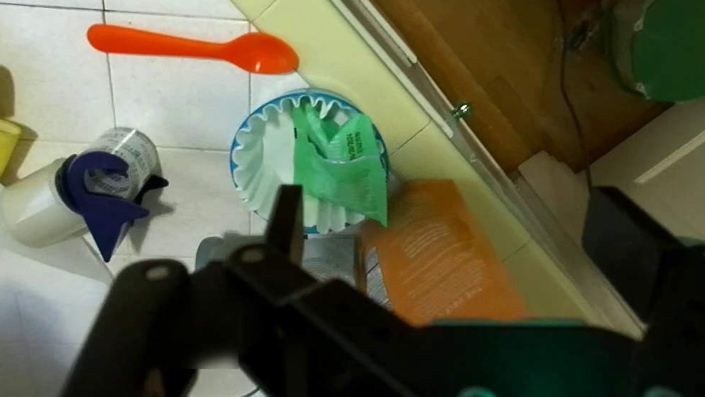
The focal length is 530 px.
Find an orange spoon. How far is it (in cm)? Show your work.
Position in the image: (193, 46)
Endpoints: (88, 41), (298, 55)
Apparent size = √((298 - 88)² + (55 - 41)²) = 210 px
Physical size ≈ 15.8 cm
Depth = focal length · physical size / apparent size = 530 · 15.8 / 210 = 39.9 cm
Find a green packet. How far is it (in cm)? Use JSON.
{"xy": [347, 173], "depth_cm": 37.9}
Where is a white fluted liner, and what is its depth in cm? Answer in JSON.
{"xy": [258, 166], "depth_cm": 42.0}
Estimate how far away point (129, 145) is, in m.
0.406
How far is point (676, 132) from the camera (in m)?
1.377
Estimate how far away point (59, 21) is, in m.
0.394
